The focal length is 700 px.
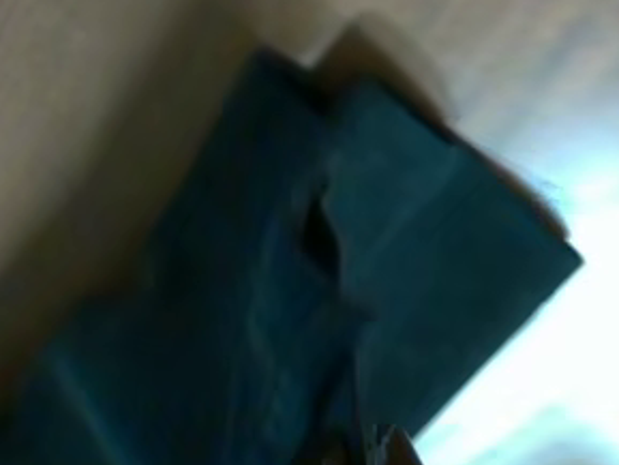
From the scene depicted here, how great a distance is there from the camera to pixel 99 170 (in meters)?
0.248

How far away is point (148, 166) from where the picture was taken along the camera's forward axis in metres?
0.244

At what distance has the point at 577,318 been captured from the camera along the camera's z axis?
24.8 cm

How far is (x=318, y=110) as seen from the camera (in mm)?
224

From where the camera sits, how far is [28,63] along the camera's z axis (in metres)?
0.235

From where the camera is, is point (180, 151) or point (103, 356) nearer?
point (180, 151)

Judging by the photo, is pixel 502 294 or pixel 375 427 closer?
pixel 502 294

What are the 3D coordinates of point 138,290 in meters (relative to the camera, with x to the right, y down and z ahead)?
(-0.063, 0.021, 0.262)

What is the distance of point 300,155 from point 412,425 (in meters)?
0.117

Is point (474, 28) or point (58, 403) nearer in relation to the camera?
point (474, 28)

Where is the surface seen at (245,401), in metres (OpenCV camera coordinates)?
(-0.023, 0.063, 0.261)

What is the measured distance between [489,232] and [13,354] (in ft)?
0.633

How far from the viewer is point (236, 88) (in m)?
0.229

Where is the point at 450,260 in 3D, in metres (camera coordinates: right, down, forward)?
(0.050, 0.010, 0.240)

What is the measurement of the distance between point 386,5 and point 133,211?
0.114 m

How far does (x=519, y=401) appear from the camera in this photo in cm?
26.6

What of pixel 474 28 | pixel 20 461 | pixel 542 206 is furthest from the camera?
pixel 20 461

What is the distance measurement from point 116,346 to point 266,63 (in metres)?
0.120

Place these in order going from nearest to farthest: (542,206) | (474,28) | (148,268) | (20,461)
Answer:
1. (474,28)
2. (542,206)
3. (148,268)
4. (20,461)

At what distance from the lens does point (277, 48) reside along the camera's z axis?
222 millimetres

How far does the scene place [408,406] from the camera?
0.265 m

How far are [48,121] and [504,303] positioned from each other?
0.562 ft

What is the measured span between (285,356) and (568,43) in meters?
0.144
